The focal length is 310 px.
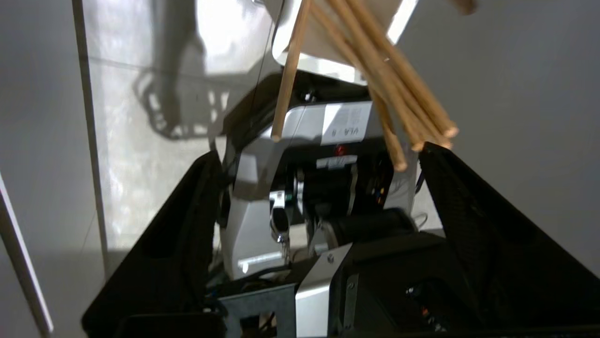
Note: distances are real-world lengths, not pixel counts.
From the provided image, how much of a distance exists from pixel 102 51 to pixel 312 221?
635 millimetres

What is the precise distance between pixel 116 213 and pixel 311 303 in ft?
2.519

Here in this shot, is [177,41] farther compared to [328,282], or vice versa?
[177,41]

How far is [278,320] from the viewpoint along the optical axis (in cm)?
43.7

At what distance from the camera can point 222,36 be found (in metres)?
0.701

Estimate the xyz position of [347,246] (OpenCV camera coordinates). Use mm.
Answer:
(76, 114, 481)

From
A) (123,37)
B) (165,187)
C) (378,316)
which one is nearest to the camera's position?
(378,316)

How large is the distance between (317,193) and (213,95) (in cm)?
36.5

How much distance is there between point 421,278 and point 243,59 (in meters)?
0.613

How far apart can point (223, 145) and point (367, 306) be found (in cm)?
60.5

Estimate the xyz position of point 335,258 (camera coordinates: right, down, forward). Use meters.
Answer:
(0.055, 0.128, 0.457)

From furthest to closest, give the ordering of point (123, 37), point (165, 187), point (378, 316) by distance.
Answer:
point (165, 187), point (123, 37), point (378, 316)

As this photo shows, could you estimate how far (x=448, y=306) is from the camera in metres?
0.414

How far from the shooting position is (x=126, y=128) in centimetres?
76.7

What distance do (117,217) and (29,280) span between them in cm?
52.0

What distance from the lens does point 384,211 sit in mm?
582

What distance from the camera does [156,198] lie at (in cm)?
92.8

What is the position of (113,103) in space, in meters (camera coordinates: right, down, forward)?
(-0.444, -0.170, 0.720)

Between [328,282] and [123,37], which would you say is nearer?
[328,282]

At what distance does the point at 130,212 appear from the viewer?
3.082 feet

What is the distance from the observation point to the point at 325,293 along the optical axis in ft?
1.383

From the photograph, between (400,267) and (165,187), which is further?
(165,187)

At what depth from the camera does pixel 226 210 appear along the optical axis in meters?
0.730
